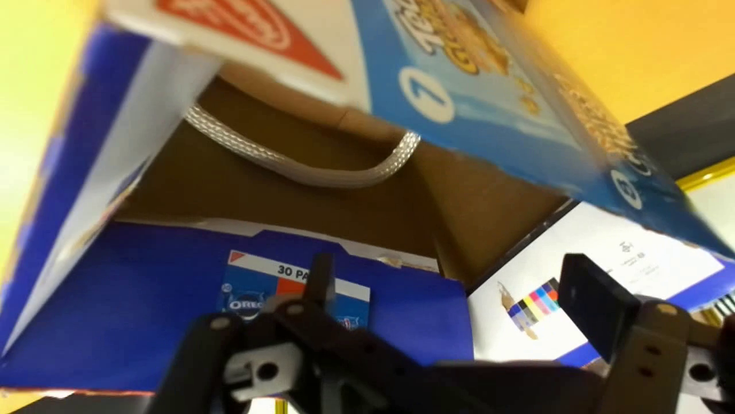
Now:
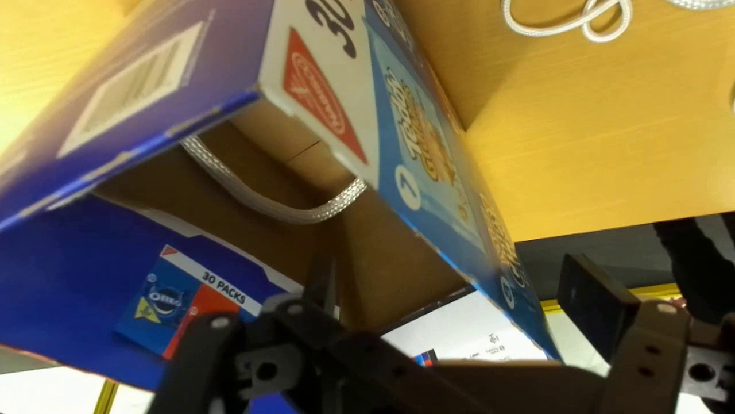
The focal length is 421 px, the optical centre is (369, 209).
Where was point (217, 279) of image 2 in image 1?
[294, 269]
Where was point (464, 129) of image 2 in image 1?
[519, 8]
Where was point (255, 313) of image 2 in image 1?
[343, 291]
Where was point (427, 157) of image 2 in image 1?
[455, 48]
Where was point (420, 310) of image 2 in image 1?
[526, 238]
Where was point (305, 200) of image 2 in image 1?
[375, 159]
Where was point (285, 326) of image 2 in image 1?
on the gripper
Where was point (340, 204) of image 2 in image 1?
[406, 150]
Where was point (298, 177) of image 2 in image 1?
[356, 137]
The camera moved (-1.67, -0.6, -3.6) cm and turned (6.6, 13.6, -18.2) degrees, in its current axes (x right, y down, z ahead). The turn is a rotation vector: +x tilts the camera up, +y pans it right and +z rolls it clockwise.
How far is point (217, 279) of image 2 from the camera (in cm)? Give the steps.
Match in image 1: (294, 269)
Lens distortion: small
Without the rotation = (294, 269) rotated by (-6.6, -13.6, 18.2) degrees = (158, 280)
Shift in x = 158 − 217 = -59 px
Pixels from centre = 158 − 369 = -211 px
Depth = (focal length × move right − pixels from centre × move ahead) / shift = (421 × (-1.67) − (-211) × (-3.6)) / (-59) = (-703.07 − 759.6) / (-59) = -1462.67 / (-59) = 24.8 cm
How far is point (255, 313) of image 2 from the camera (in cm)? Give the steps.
Match in image 1: (343, 291)
Lens distortion: small
Without the rotation = (343, 291) rotated by (-6.6, -13.6, 18.2) degrees = (203, 318)
Shift in x = 203 − 255 = -52 px
Pixels from centre = 203 − 369 = -166 px
Depth = (focal length × move right − pixels from centre × move ahead) / shift = (421 × (-1.67) − (-166) × (-3.6)) / (-52) = (-703.07 − 597.6) / (-52) = -1300.67 / (-52) = 25.0 cm
